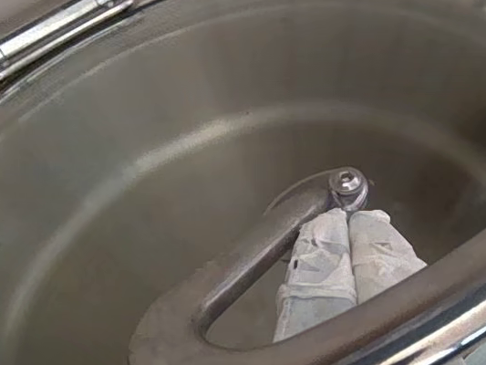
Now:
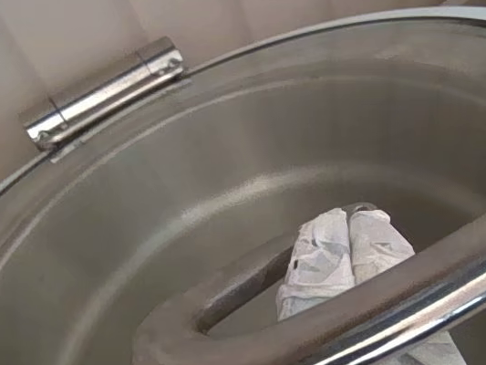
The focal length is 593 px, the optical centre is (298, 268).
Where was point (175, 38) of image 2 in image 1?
out of view
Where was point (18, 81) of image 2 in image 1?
out of view
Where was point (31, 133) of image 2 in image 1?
out of view
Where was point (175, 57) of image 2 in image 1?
out of view
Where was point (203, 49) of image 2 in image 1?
out of view
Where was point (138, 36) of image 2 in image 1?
out of view
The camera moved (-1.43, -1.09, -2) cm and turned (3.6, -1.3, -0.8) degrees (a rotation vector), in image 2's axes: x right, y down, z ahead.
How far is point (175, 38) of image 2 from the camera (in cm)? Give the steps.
In image 1: out of view, so can't triangulate
Estimated depth ≈ 42.4 cm
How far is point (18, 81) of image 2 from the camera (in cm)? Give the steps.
In image 1: out of view, so can't triangulate
Estimated depth ≈ 38.6 cm
